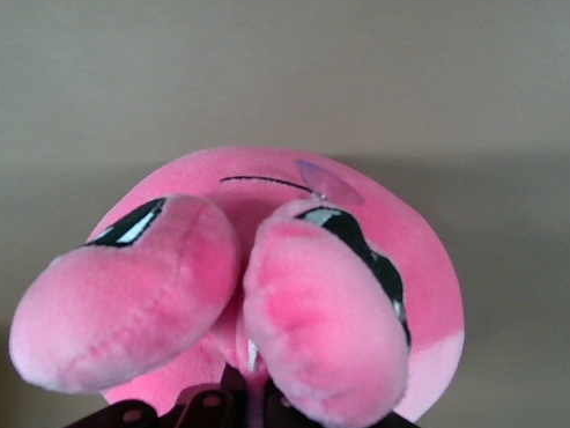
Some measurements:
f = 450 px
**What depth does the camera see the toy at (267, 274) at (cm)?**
approx. 10.6 cm

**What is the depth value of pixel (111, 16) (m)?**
approx. 0.280 m

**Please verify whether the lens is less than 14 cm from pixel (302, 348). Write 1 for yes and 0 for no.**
1

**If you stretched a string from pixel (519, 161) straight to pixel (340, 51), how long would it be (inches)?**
approx. 5.3 in

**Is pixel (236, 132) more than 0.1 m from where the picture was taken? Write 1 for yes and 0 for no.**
1

